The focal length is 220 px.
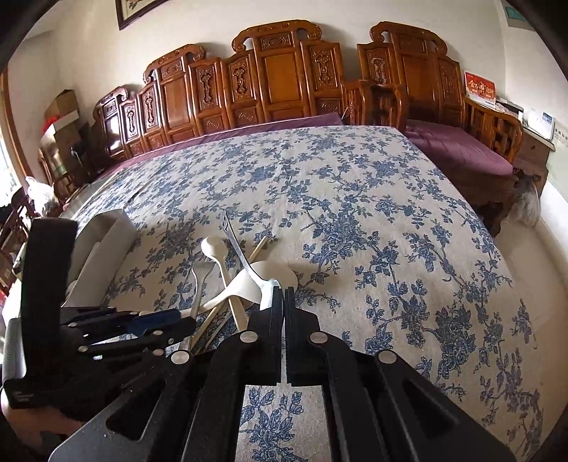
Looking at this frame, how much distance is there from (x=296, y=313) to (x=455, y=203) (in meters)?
0.326

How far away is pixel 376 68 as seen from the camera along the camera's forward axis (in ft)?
2.839

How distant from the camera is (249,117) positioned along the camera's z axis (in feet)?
3.725

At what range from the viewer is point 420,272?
0.197 metres

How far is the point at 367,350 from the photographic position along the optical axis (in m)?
0.155

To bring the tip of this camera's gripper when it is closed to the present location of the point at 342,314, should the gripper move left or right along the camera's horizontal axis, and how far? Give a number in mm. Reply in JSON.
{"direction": "right", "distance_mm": 53}

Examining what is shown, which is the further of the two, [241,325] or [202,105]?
[202,105]

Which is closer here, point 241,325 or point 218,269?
point 241,325

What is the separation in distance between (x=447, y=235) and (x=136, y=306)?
1.329ft

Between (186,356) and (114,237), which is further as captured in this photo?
(114,237)

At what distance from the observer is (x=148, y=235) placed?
32.0 centimetres

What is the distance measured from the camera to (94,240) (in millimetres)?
314

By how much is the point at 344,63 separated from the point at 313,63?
0.180 metres

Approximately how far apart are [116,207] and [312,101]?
1.090 metres

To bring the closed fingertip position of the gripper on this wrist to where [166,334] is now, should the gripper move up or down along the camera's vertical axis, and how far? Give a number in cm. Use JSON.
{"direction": "down", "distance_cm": 3.5}

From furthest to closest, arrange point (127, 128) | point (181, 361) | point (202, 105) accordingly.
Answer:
point (127, 128) > point (202, 105) > point (181, 361)

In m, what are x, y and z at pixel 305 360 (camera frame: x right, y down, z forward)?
(0.008, 0.044, 0.071)

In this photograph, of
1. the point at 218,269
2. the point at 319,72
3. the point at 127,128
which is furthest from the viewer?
the point at 127,128

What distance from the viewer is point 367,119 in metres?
0.607

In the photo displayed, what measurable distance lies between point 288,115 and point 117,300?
120.7cm

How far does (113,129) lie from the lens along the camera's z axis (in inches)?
48.79

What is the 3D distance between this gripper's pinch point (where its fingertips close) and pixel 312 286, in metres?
0.087

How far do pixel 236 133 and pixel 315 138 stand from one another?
0.708 m

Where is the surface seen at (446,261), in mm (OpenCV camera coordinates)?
(187, 24, 198)

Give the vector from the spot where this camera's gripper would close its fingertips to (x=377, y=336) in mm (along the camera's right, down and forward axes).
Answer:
(80, 46, 33)

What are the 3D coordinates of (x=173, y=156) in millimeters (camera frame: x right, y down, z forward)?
(-366, -279, 626)

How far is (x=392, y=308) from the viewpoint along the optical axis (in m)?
0.177
